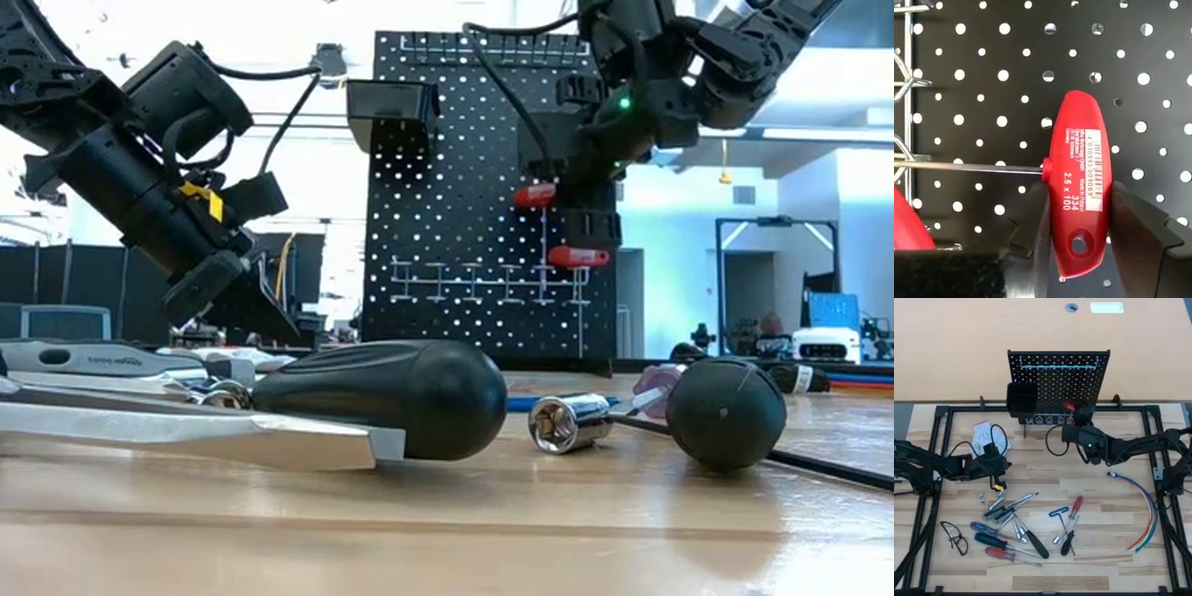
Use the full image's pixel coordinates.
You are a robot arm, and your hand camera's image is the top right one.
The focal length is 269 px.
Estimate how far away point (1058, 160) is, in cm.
10.1
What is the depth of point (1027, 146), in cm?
14.6
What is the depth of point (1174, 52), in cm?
13.3
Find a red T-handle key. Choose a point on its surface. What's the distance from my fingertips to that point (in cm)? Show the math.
Where the fingertips would meet: pixel (1081, 195), depth ≈ 10.9 cm
Red T-handle key: pixel (1076, 186), depth ≈ 9.7 cm
Ahead = object depth − fingertip depth = 9.7 − 10.9 = -1.2 cm
Right of the fingertips ≈ -0.3 cm
Down from the fingertips ≈ -0.5 cm
Distance = √(ahead² + right² + down²) = √((-1.2)² + (-0.3)² + (-0.5)²) = 1.3 cm
